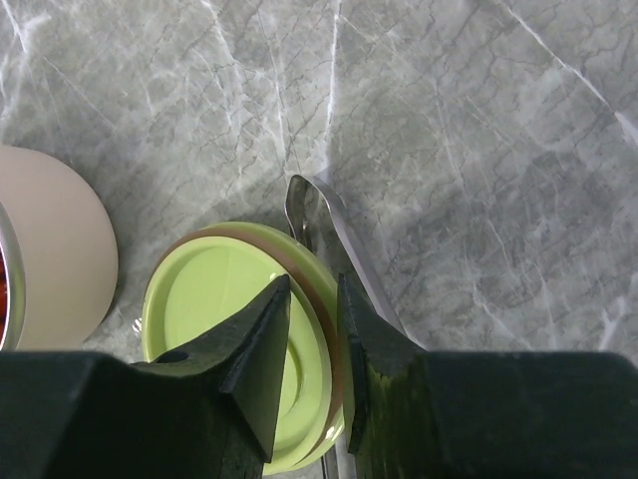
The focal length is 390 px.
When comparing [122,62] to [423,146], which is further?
[122,62]

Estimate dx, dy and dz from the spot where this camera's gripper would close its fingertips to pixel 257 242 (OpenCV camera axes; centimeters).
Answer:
(-2.2, -1.6, 0.5)

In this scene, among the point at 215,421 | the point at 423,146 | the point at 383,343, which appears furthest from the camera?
the point at 423,146

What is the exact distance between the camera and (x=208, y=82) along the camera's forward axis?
19.0 centimetres

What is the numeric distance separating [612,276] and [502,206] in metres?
0.055

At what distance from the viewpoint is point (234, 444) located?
0.236 feet

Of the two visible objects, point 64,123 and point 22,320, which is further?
point 64,123

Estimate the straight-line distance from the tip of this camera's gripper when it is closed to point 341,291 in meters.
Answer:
0.018

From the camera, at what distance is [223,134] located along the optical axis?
7.55 inches

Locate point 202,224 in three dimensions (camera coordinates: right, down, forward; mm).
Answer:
(-63, -7, 199)

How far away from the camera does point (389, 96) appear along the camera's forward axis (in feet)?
0.577

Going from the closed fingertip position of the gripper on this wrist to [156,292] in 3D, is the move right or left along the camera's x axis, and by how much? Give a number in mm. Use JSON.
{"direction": "left", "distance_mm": 72}

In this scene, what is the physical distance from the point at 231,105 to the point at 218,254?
7.5 centimetres

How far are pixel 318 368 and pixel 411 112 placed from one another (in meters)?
0.116

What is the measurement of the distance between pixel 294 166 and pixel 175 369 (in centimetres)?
13.6

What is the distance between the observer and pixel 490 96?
0.553ft

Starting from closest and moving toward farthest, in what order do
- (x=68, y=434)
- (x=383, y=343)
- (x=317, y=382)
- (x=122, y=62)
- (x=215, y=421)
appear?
(x=68, y=434) → (x=215, y=421) → (x=383, y=343) → (x=317, y=382) → (x=122, y=62)

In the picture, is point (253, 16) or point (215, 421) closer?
point (215, 421)

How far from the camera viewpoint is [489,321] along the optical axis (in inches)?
7.01

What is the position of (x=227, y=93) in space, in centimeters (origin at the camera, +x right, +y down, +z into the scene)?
(-4.8, -7.0, 18.9)

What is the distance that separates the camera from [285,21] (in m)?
0.181

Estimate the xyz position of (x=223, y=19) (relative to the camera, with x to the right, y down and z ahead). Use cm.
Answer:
(-4.9, -10.4, 18.6)

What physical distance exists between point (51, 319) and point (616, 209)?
0.246 m

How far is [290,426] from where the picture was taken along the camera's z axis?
161 millimetres

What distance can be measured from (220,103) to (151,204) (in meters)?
0.063

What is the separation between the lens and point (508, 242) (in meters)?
0.173

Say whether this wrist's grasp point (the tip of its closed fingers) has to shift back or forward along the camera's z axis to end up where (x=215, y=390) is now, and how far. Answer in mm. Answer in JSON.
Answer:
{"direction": "back", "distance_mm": 90}
